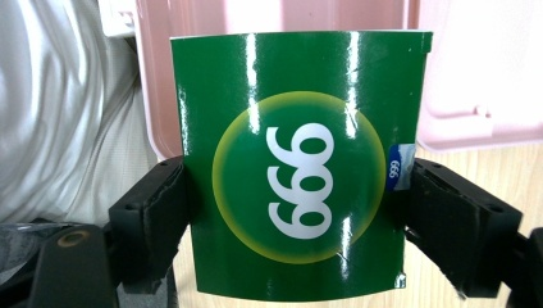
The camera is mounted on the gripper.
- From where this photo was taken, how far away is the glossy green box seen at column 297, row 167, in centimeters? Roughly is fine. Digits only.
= 8
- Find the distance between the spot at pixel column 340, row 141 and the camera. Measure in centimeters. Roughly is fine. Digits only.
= 8
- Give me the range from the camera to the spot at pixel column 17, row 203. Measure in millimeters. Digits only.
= 333
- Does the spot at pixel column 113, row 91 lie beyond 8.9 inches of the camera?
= Yes
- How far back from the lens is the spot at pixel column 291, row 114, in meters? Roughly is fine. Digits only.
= 0.08
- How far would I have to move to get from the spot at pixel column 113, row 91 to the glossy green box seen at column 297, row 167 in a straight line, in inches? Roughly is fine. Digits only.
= 14
